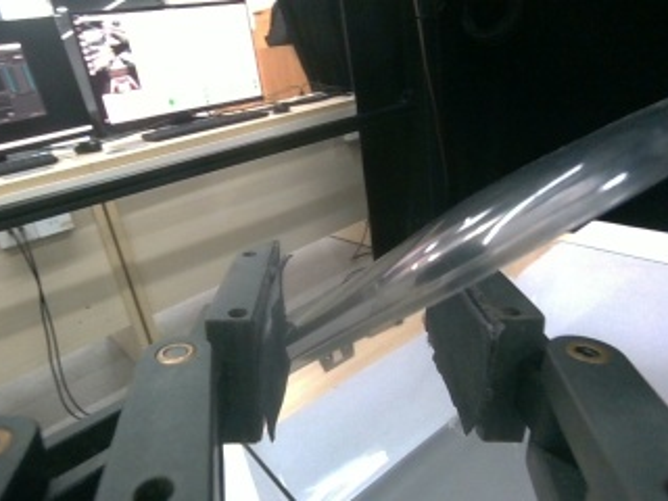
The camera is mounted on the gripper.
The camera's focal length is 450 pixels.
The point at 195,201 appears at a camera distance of 139.0 cm.
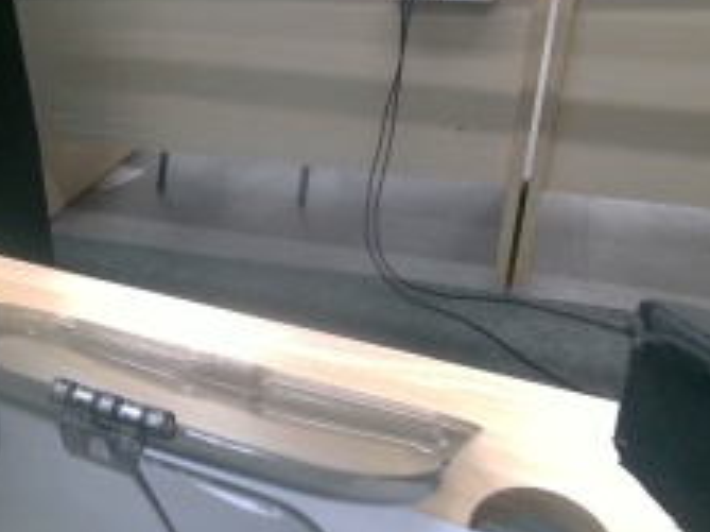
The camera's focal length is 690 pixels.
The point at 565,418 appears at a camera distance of 31.1 cm.
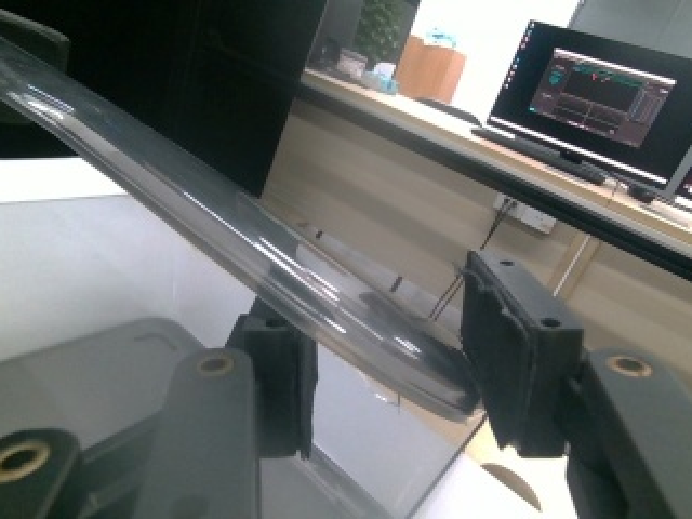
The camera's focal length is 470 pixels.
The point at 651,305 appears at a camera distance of 120.3 cm.
